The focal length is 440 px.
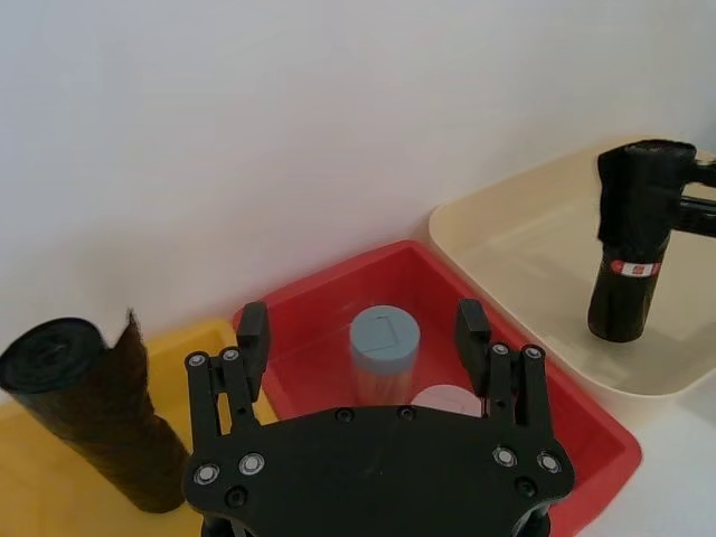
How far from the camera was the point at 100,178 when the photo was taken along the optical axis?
0.267 metres

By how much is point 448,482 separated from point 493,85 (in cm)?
40.1

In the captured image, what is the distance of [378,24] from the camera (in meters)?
0.315

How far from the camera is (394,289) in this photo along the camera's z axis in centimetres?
44.2

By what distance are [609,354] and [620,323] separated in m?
0.040

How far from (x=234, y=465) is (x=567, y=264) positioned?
1.631ft

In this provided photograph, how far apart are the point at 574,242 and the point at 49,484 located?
574mm

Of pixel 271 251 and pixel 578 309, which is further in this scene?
pixel 578 309

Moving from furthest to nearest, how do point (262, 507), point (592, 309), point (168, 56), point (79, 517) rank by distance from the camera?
point (592, 309)
point (79, 517)
point (168, 56)
point (262, 507)

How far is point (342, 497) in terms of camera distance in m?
0.092

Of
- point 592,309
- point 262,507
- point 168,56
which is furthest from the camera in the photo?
point 592,309

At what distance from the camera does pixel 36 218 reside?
25.9 cm

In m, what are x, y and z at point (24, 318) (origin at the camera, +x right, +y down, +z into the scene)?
(-0.218, 0.031, 0.285)

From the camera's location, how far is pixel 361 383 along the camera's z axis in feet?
1.091

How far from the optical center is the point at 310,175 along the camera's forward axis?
0.355 metres

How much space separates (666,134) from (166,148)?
70.0 centimetres

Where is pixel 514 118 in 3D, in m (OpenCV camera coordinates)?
(0.162, -0.157, 0.452)

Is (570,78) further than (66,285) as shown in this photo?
Yes

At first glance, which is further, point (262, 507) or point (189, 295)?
point (189, 295)

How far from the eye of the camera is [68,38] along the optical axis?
22.3cm

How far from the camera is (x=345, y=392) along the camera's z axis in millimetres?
385

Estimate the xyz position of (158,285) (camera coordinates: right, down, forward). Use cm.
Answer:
(-14.9, 1.1, 33.0)

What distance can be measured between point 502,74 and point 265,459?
414 millimetres
